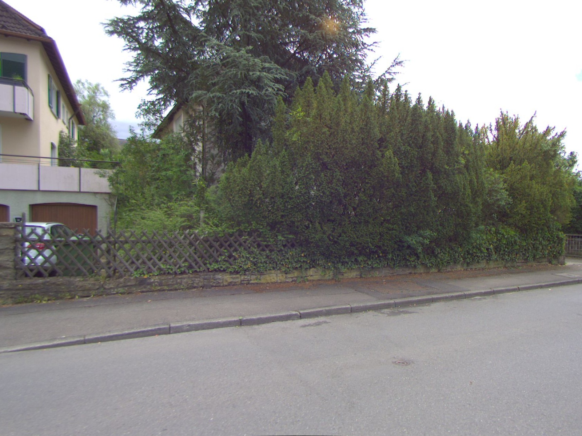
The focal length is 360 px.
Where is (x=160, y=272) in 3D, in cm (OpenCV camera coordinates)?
(-242, 98, 674)

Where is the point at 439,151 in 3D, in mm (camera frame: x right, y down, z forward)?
(3623, -1553, 8613)

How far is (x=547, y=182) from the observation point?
1209 centimetres

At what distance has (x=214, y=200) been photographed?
8.91m

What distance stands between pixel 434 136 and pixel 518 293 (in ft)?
12.7

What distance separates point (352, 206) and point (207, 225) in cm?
319

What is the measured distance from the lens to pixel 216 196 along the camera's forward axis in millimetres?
8906

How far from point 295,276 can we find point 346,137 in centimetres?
309

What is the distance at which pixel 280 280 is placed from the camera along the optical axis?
767 cm

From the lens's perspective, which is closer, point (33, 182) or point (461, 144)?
point (461, 144)

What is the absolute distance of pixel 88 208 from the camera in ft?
47.8

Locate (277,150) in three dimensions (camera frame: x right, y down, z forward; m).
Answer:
(-0.28, -1.37, 7.65)

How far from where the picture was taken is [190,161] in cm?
1052

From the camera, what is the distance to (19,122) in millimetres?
14482

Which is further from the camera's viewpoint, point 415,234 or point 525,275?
point 525,275

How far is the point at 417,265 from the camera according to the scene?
9.64 metres

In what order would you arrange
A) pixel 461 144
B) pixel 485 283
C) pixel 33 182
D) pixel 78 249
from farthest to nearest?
pixel 33 182
pixel 461 144
pixel 485 283
pixel 78 249

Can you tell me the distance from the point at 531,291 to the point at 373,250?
362cm

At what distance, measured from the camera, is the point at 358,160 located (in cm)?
771

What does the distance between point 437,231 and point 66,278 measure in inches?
329

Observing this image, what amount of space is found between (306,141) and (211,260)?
3.07m

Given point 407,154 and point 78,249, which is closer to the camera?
point 78,249

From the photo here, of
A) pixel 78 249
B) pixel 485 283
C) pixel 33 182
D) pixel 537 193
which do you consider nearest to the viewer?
pixel 78 249
